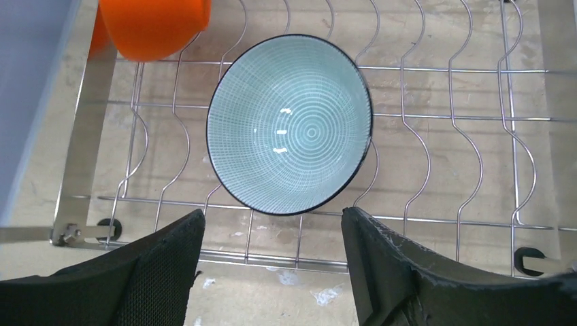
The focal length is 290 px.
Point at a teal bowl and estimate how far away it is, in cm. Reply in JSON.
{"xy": [289, 120], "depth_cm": 20.6}
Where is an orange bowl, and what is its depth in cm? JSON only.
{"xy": [153, 26], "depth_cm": 20.2}
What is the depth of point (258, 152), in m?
0.206
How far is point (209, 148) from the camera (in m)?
0.198
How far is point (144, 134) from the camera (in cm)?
29.7
